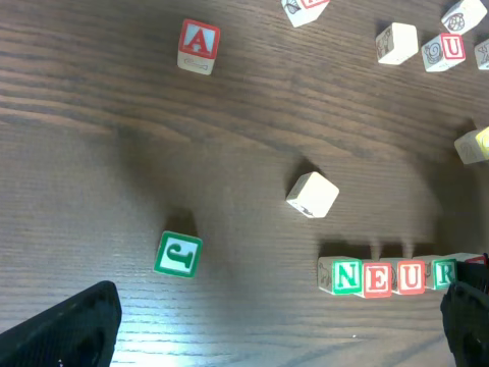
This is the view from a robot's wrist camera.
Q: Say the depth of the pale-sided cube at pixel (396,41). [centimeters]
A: About 33.4 cm
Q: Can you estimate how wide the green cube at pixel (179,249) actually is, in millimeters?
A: About 29 mm
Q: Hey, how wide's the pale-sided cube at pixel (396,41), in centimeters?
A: About 4.2 cm
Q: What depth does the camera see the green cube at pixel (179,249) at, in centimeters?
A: About 24.8 cm
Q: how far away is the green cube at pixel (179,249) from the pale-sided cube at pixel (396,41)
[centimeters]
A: About 28.7 cm
